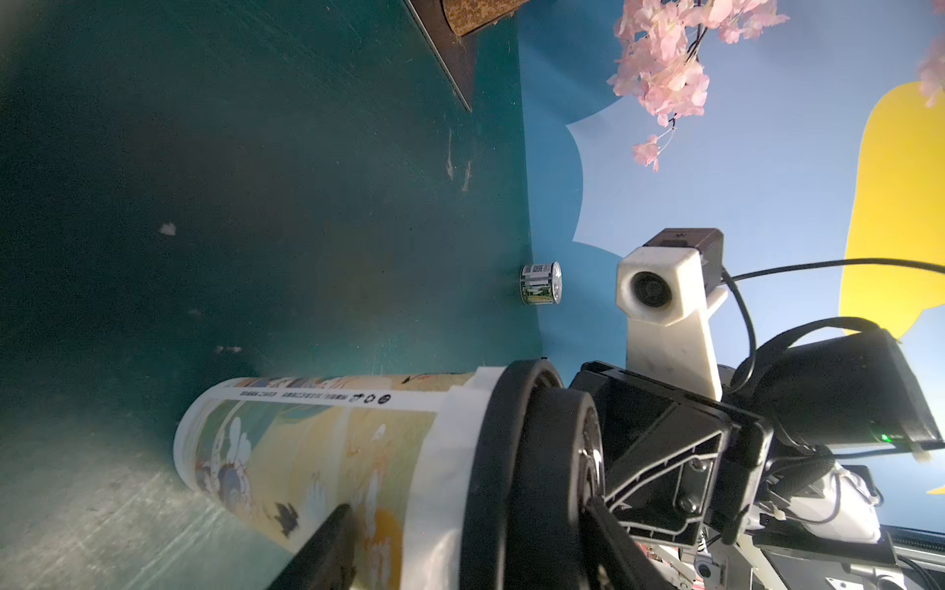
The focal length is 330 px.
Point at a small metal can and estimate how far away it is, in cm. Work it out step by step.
Location: (539, 283)
Edges: (539, 264), (542, 303)
Size in the image = √((542 − 539)² + (303 − 264)²) = 39 px
Actual size ≈ 6.3 cm
Distance = focal length × actual size / size in the image = 330 × 6.3 / 39 = 53.3 cm
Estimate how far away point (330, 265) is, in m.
0.227
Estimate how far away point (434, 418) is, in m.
0.091
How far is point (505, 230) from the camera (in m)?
0.499
